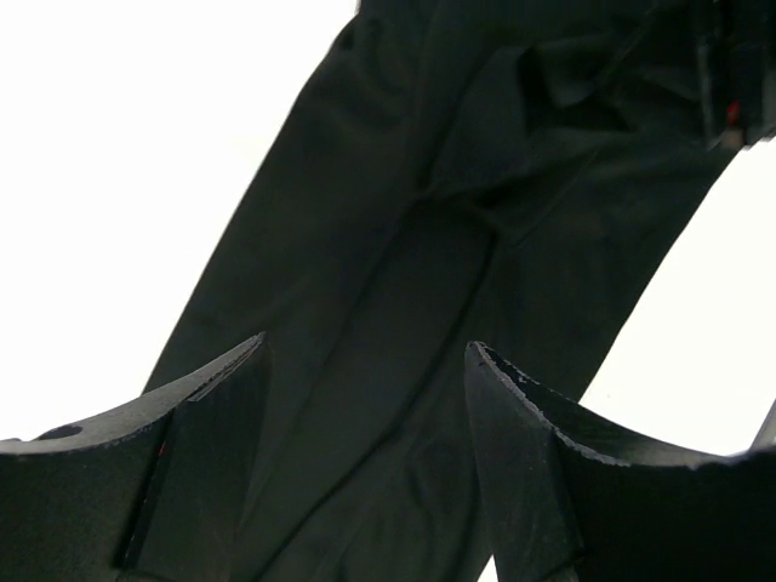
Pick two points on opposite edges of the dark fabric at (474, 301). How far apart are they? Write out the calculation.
True size ≈ 24.5 cm
Edges: (259, 171), (593, 373)
Apparent size = √((593 - 259)² + (373 - 171)²) = 390 px
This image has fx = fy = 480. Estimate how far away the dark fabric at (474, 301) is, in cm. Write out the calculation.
Depth = focal length · true size / apparent size = 480 · 24.5 / 390 = 30.2 cm
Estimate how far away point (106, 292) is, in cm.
28.5
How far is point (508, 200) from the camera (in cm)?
29.1
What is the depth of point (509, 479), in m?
0.096
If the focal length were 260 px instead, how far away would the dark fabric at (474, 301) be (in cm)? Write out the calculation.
Depth = focal length · true size / apparent size = 260 · 24.5 / 390 = 16.3 cm
